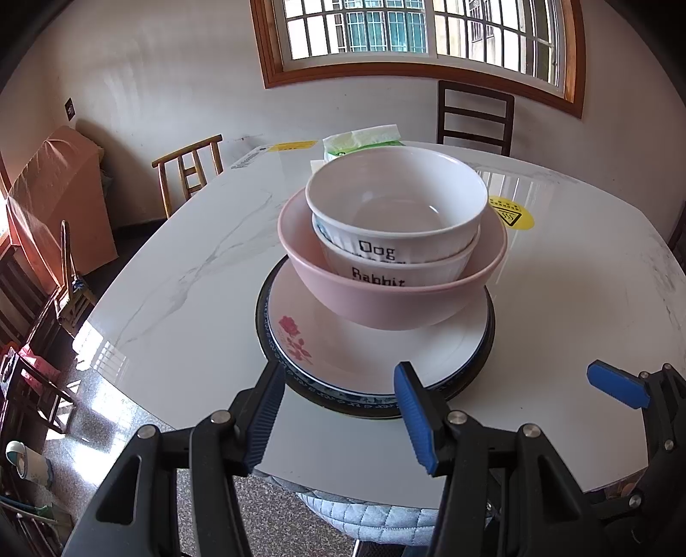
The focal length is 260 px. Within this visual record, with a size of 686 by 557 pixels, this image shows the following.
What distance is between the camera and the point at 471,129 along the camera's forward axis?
0.90 meters

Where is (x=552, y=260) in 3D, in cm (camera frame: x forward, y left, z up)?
(25.8, -28.1, 4.7)

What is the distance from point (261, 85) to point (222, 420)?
138.2cm

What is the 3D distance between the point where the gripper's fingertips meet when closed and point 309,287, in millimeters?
48

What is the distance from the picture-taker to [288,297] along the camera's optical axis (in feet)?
0.70

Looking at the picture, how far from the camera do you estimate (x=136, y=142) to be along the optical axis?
1.17m

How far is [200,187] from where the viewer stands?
1146mm

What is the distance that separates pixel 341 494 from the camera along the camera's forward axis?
140mm

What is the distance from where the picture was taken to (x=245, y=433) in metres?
0.07

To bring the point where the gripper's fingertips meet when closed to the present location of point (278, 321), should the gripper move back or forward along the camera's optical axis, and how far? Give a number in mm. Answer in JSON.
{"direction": "forward", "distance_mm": 64}

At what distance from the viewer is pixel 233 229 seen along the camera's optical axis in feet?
1.19

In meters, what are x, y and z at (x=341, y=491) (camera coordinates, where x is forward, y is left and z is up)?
(0.141, -0.002, -0.131)

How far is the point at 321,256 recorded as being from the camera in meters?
0.18

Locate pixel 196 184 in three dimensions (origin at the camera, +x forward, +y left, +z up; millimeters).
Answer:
(1191, 774, 612)

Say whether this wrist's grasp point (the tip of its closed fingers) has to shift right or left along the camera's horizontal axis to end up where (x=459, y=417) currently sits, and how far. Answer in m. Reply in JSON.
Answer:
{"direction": "right", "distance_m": 0.041}

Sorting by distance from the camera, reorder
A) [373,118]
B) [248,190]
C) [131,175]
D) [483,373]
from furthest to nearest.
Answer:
[131,175]
[373,118]
[248,190]
[483,373]

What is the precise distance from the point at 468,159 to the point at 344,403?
585mm

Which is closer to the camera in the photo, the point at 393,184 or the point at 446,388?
the point at 446,388

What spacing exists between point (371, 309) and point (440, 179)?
4.72 inches

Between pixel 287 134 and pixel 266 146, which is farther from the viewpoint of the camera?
pixel 287 134

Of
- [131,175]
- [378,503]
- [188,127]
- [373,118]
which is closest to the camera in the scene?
[378,503]

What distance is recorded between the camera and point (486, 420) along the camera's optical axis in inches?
6.28

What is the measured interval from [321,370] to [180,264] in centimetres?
28.3

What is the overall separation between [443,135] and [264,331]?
43.93 inches

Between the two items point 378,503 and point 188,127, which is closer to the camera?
point 378,503

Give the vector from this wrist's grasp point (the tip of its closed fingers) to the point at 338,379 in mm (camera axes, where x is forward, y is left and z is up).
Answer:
(31, 0, -18)

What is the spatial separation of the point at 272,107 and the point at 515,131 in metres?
1.16
